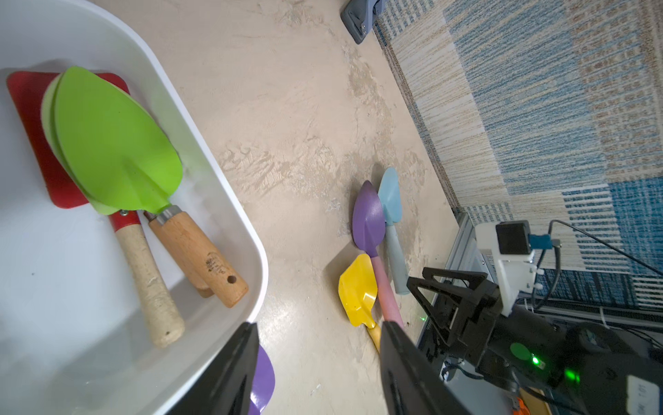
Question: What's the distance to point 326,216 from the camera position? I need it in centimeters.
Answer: Around 32.5 cm.

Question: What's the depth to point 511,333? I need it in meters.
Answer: 0.250 m.

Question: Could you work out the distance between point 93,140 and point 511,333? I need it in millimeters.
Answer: I get 416 mm.

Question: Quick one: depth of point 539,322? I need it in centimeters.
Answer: Point 539,322 sits about 24.6 cm away.

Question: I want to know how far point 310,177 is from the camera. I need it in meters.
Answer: Looks like 0.318 m.

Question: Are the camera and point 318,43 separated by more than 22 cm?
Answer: yep

